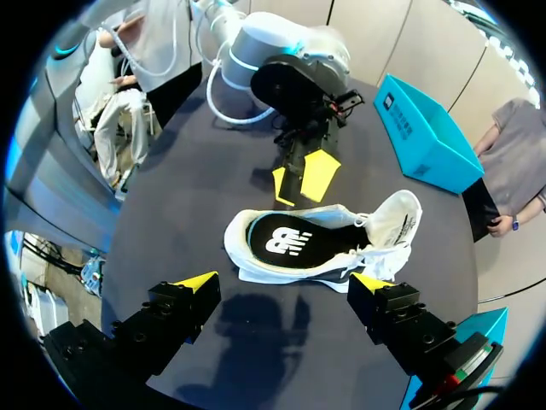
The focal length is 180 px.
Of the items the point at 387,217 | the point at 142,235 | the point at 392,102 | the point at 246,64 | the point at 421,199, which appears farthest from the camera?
the point at 392,102

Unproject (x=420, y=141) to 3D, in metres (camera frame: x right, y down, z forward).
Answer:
(0.319, -0.162, 0.312)

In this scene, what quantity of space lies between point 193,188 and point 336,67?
313 mm

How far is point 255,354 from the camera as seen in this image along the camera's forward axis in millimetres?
200

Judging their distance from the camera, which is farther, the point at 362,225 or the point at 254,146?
the point at 254,146

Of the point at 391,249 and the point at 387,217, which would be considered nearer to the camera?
the point at 391,249

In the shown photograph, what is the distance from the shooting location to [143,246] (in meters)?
0.24

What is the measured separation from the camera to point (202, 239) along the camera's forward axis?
266 mm

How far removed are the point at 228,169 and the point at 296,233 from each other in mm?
202

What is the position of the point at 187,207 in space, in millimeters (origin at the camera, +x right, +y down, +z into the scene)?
(-173, -4, 286)

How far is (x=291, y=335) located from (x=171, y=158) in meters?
0.41

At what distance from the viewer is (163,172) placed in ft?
1.02

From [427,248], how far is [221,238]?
42.4 cm

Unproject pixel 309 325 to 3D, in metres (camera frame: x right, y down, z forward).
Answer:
(0.037, 0.173, 0.228)

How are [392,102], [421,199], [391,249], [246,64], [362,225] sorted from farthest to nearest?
[392,102] > [421,199] > [246,64] > [362,225] > [391,249]

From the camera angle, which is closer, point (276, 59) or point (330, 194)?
point (276, 59)

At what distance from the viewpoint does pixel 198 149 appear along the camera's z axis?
0.34 metres

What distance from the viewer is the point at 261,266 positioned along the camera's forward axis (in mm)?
178

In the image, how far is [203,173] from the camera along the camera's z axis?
0.32 m

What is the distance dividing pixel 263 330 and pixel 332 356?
4.74 inches

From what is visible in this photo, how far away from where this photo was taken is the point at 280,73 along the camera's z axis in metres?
0.14

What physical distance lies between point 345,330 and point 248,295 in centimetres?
16.3

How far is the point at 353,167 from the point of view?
0.37m
